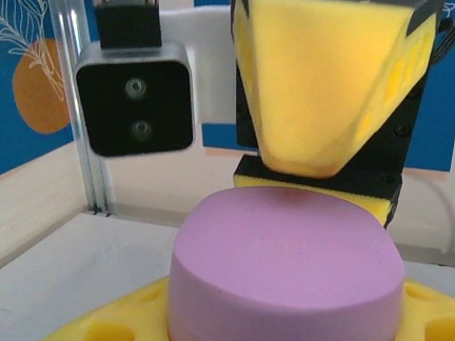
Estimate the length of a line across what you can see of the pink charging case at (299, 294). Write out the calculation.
True size ≈ 3.7 cm
Edge pixels: (169, 294), (401, 294)
Apparent size = 401 − 169 = 232 px
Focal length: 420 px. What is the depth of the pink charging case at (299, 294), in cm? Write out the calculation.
Distance = focal length × true size ÷ apparent size = 420 × 3.7 ÷ 232 = 6.7 cm
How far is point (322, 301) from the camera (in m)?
0.057
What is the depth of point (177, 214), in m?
0.814
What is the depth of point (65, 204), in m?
0.772
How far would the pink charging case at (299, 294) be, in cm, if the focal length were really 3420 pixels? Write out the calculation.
Distance = focal length × true size ÷ apparent size = 3420 × 3.7 ÷ 232 = 54.5 cm
